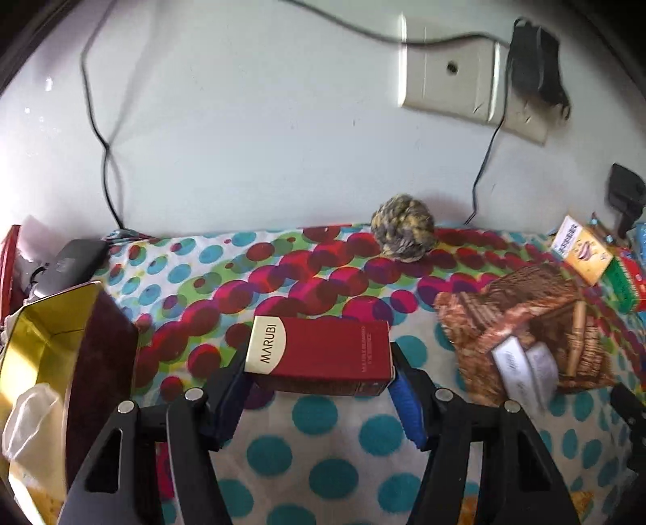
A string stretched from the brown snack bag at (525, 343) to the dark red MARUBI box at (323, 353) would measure 4.0 inches.
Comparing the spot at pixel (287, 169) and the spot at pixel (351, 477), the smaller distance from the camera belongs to the spot at pixel (351, 477).
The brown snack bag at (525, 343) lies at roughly 3.5 inches from the camera.
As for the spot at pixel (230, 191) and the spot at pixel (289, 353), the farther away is the spot at pixel (230, 191).
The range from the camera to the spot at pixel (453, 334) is 5.4 inches.
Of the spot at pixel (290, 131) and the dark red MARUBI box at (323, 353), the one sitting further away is the spot at pixel (290, 131).
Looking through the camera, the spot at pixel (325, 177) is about 8.1 inches away.
